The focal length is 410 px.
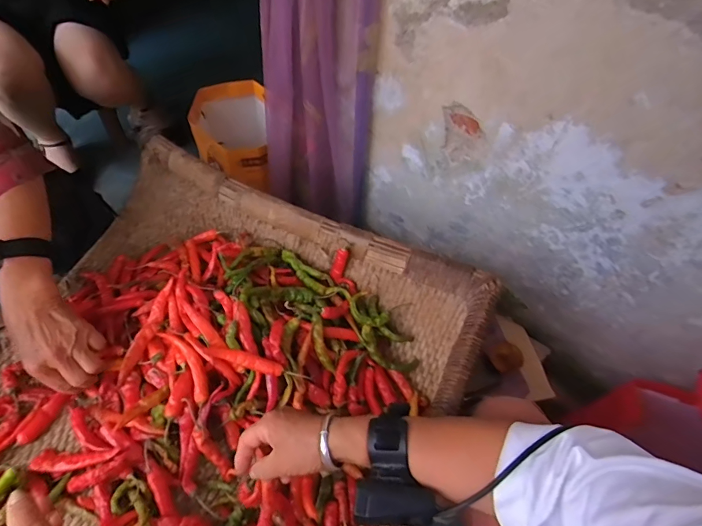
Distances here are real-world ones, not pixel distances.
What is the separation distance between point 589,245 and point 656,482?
1.408 ft

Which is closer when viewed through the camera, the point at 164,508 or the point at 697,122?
the point at 164,508

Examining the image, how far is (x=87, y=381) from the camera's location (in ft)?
1.562

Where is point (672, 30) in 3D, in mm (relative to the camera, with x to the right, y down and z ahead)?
(327, -237, 425)

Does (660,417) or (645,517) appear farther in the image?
(660,417)

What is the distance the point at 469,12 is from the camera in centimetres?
52.4

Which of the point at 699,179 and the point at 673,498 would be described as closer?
the point at 673,498

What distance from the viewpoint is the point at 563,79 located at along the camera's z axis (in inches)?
20.20

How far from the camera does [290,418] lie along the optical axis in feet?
1.312

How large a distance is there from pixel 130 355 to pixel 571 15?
2.138 feet

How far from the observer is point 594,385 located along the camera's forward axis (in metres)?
0.813

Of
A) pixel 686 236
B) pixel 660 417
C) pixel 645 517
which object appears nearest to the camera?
pixel 645 517

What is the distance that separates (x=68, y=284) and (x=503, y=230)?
69.8 centimetres

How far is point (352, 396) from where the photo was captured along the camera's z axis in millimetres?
525

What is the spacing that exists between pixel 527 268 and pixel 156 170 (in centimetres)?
67.4

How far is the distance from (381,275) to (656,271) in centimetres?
40.9

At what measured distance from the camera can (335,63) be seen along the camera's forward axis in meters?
0.656

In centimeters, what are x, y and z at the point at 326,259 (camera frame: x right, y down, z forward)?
(-3.7, -0.5, 61.8)

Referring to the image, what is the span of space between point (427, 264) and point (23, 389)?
552mm

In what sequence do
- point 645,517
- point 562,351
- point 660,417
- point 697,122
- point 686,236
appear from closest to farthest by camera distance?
1. point 645,517
2. point 697,122
3. point 686,236
4. point 660,417
5. point 562,351

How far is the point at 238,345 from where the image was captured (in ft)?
1.659

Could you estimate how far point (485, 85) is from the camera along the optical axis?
576 millimetres

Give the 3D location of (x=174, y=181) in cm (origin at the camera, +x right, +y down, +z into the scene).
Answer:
(-30.3, -14.0, 69.4)
